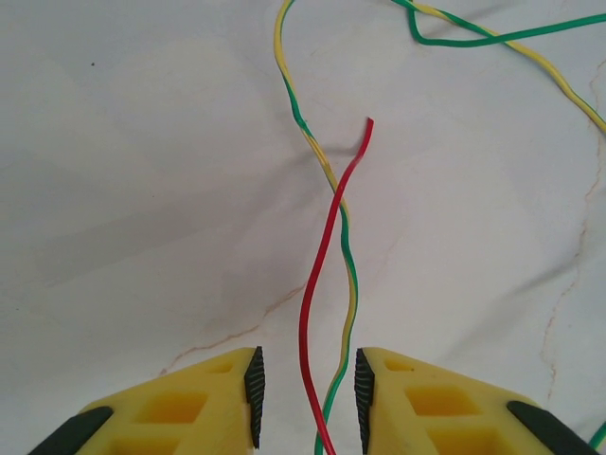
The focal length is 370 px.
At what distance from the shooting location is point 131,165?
147 mm

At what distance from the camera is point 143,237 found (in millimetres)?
144

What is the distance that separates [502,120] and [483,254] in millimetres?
63

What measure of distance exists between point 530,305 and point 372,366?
0.377 ft

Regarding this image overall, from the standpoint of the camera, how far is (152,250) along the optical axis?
0.470 feet

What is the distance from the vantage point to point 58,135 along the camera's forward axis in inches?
5.74

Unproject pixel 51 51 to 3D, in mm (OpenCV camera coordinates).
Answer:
(-103, -72, 150)

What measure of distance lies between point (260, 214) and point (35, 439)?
11.2cm

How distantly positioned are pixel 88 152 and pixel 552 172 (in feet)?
0.657

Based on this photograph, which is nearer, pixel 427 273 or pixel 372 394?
pixel 372 394

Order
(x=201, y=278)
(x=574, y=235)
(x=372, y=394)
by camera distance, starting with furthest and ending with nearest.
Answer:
(x=574, y=235) → (x=201, y=278) → (x=372, y=394)

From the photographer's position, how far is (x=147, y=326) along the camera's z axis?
139mm

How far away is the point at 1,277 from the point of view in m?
0.136

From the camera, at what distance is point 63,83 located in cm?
14.9

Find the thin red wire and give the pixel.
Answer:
(303, 314)

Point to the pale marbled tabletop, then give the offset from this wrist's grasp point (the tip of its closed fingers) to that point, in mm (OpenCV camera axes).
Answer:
(124,190), offset (-72, -49, 52)

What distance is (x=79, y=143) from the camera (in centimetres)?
14.6

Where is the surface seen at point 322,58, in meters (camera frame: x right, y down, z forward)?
(0.008, -0.074, 0.164)
